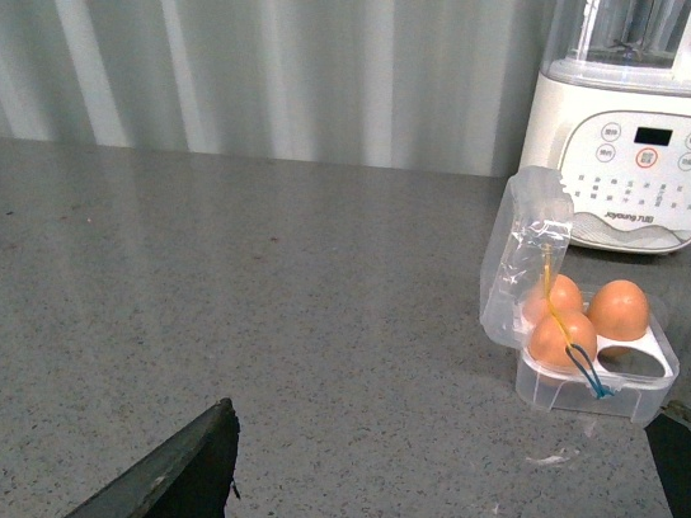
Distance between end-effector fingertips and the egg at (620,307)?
0.282 m in a straight line.
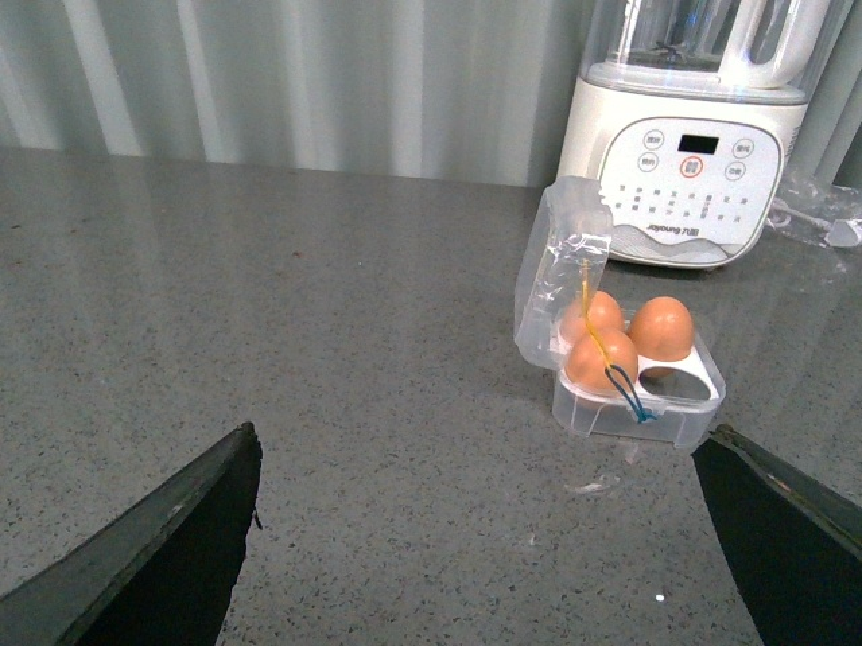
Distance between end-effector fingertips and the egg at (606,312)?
0.265 m in a straight line.
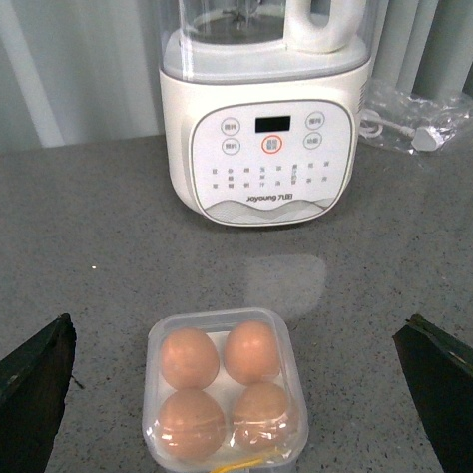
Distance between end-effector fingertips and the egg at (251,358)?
0.167 m in a straight line.
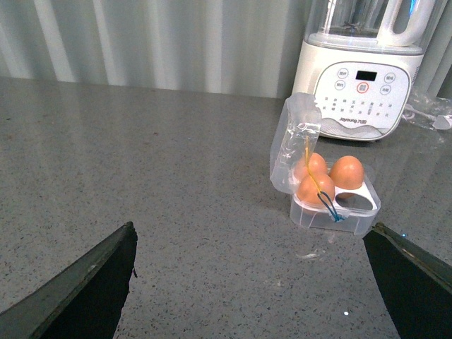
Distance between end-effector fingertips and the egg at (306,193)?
0.232 m in a straight line.
